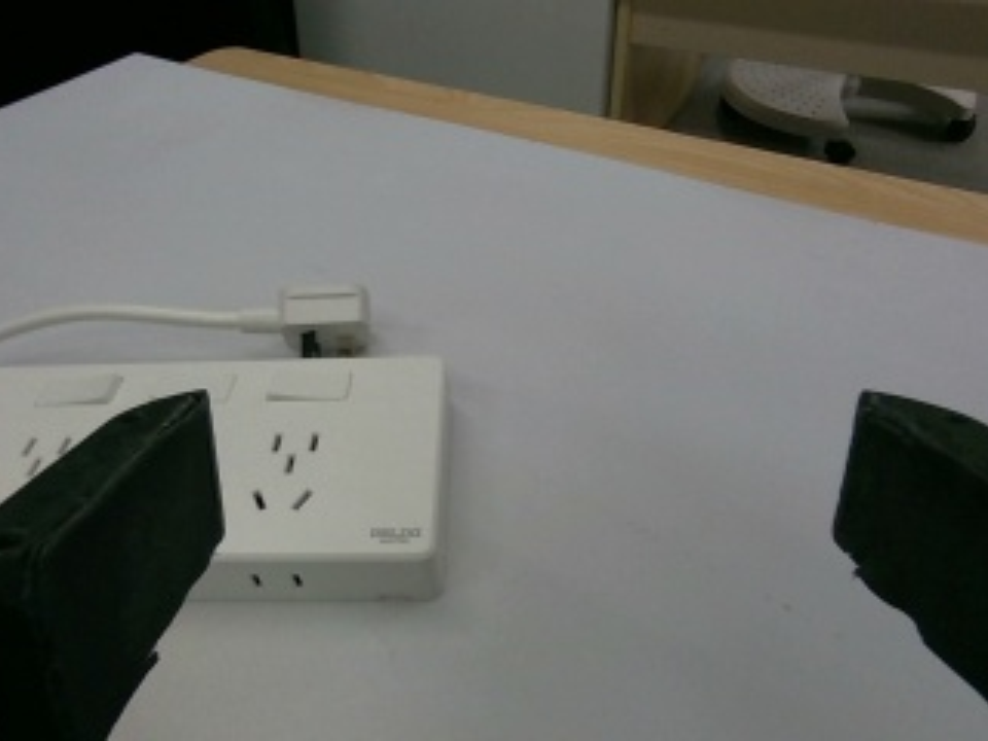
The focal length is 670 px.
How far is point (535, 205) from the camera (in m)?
0.374
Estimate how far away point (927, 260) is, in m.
0.317
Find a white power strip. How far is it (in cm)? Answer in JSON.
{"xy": [328, 424], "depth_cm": 22.9}
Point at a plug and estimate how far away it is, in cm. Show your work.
Pixel: (322, 310)
Edges: (282, 319), (368, 319)
Span in pixels = 368 − 282 = 86 px
Physical span ≈ 3.4 cm
Depth = focal length × physical span / span in pixels = 670 × 3.4 / 86 = 26.5 cm
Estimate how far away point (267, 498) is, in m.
0.209
